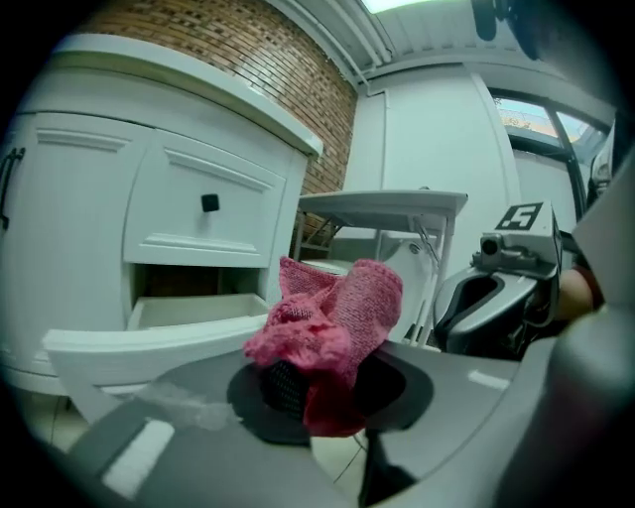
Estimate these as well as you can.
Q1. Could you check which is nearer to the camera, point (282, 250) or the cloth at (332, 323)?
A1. It looks like the cloth at (332, 323) is nearer.

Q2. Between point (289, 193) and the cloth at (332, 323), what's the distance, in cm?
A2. Approximately 35.5 centimetres.

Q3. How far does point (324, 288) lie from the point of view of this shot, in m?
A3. Point (324, 288) sits about 0.111 metres away.

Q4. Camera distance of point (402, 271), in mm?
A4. Somewhere near 538 millimetres.

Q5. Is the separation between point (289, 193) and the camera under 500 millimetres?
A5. Yes.

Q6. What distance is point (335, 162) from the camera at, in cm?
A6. It's about 119.9 centimetres away.

